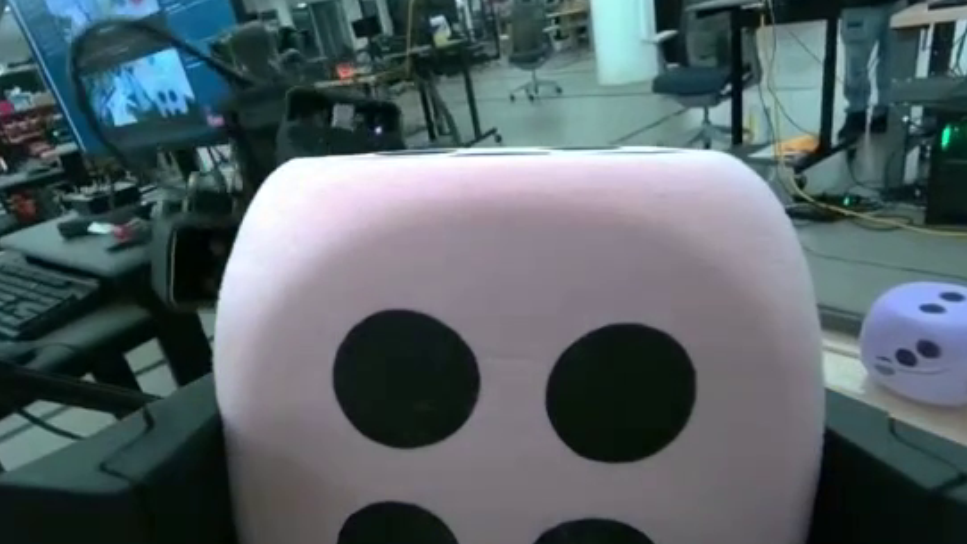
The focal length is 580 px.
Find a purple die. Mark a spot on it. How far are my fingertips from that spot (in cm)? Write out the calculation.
Where the fingertips would meet: pixel (498, 364), depth ≈ 10.9 cm
Purple die: pixel (935, 337), depth ≈ 47.0 cm
Ahead = object depth - fingertip depth = 47.0 - 10.9 = 36.1 cm
Right of the fingertips ≈ 39.2 cm
Down from the fingertips ≈ 4.1 cm
Total distance = √(ahead² + right² + down²) = √(36.1² + 39.2² + 4.1²) = 53.4 cm
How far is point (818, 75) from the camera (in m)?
3.16
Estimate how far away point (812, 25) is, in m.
3.06
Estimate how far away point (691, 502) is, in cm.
6.8
